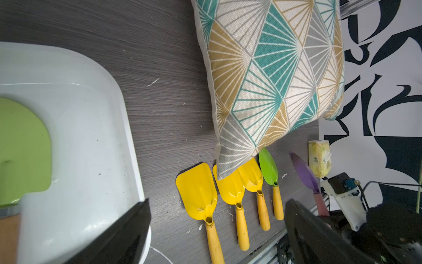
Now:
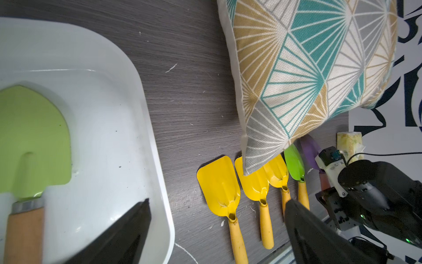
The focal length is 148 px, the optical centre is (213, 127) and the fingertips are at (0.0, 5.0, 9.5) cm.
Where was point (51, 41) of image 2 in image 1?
[38, 61]
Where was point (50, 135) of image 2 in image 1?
[31, 144]
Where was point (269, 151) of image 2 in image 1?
[238, 158]
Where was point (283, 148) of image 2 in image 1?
[251, 155]
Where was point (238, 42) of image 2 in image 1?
[212, 64]
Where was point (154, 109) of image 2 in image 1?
[135, 119]
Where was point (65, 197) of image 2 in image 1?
[42, 204]
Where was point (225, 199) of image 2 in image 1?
[202, 204]
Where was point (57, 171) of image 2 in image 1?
[36, 178]
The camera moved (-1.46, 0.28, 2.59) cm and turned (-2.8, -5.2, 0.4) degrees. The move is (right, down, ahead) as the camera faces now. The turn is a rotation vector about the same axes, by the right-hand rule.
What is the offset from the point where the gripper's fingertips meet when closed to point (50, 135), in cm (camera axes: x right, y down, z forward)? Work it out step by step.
Same point in image 1: (31, 144)
Lens distortion: small
Corrected for the turn = (31, 144) rotated by (2.8, 5.2, -0.4) degrees = (62, 137)
Shift in x = 62 - 50 = 12 px
Pixels from centre = 62 - 213 = -151 px
Depth = (focal length · move right - pixels from centre · move ahead) / shift = (148 · (-1.46) - (-151) · 2.59) / 12 = (-216.08 - (-391.09)) / 12 = 175.01 / 12 = 14.6 cm
Right of the camera = (x - centre x) · depth / focal length = (50 - 213) · 14.6 / 148 = -16.1 cm
Down from the camera = (y - centre y) · depth / focal length = (135 - 127) · 14.6 / 148 = 0.8 cm
From the fingertips = (right, down, depth) - fingertips = (-16.1, 0.8, 14.6) - (0.0, 5.0, 9.5) = (-16.1, -4.2, 5.1) cm
Between the fingers? no
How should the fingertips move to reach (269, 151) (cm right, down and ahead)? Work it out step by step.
Same point in image 1: (238, 158)
Lens distortion: small
Corrected for the turn = (238, 158) rotated by (2.8, 5.2, -0.4) degrees = (252, 151)
Shift in x = 252 - 269 = -17 px
Pixels from centre = 252 - 213 = 39 px
Depth = (focal length · move right - pixels from centre · move ahead) / shift = (148 · (-1.46) - 39 · 2.59) / (-17) = (-216.08 - 101.01) / (-17) = -317.09 / (-17) = 18.7 cm
Right of the camera ≈ 7.0 cm
Down from the camera ≈ 2.8 cm
From the fingertips = (right, down, depth) - fingertips = (7.0, 2.8, 18.7) - (0.0, 5.0, 9.5) = (7.0, -2.2, 9.2) cm
Between the fingers? no
